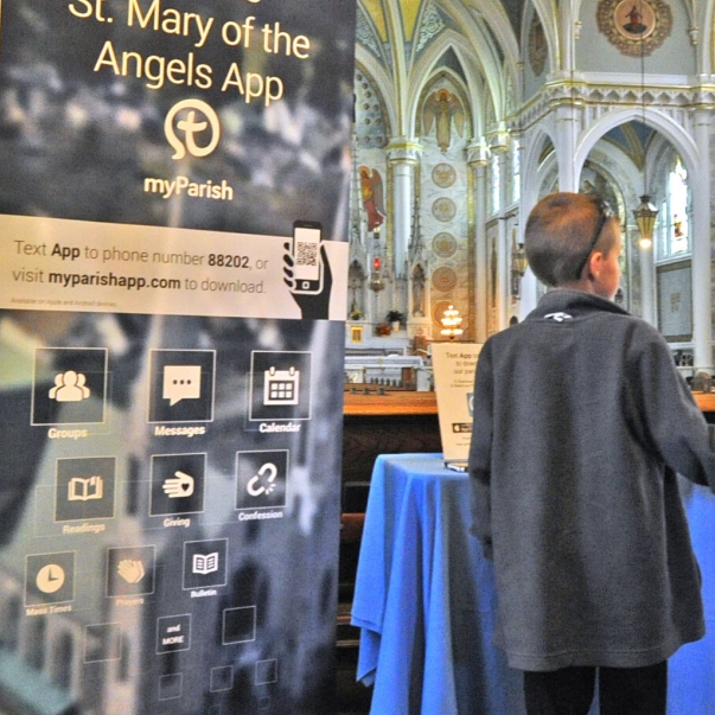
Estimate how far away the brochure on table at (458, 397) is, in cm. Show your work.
Endpoints: (454, 342), (454, 467)
True size: about 31.1 cm
Size in the image = 467 - 342 = 125 px
Focal length: about 1080 px
Depth = focal length * true size / size in the image = 1080 * 31.1 / 125 = 268.7 cm
